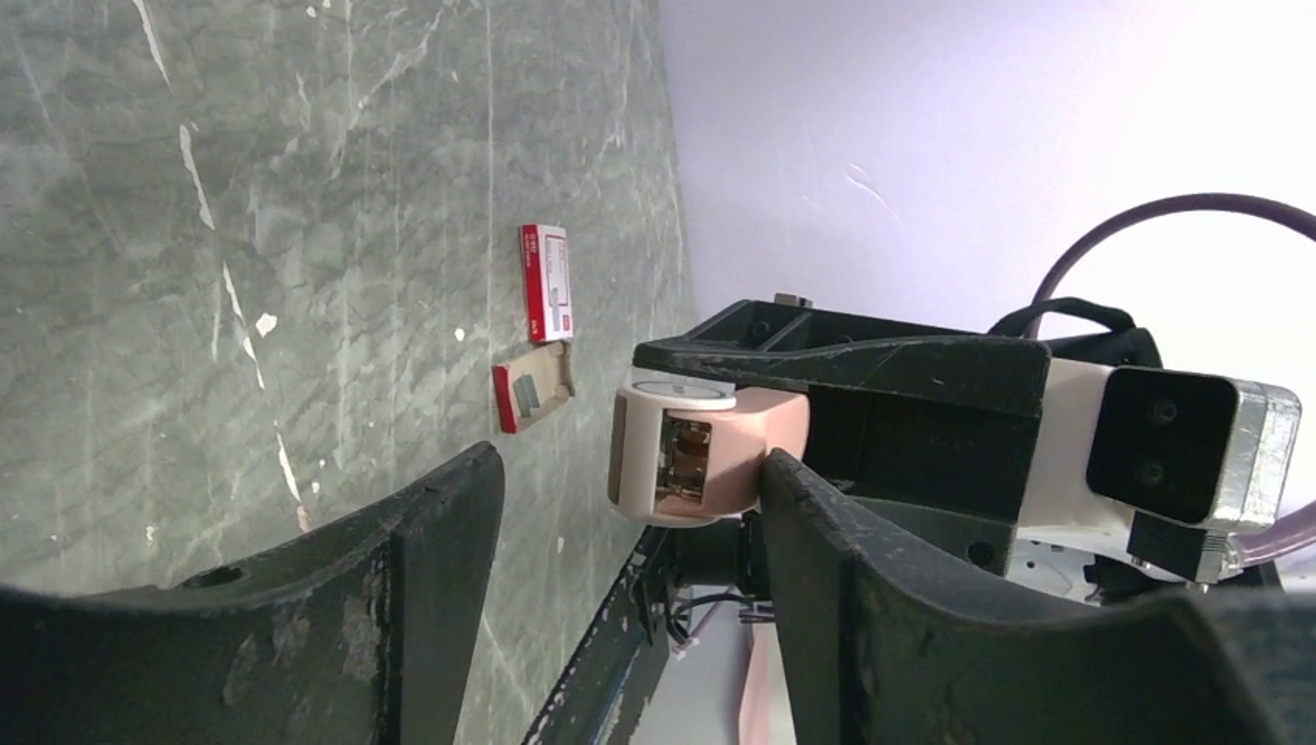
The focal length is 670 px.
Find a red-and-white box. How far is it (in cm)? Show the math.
Pixel: (540, 236)
Edges: (542, 225), (552, 340)
Apparent span = √((552 − 542)² + (340 − 225)²) = 115 px
True span ≈ 6.7 cm
Depth = focal length × true span ÷ apparent span = 670 × 6.7 ÷ 115 = 39.0 cm
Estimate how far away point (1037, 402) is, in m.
0.196
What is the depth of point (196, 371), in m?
0.198
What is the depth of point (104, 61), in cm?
17.8
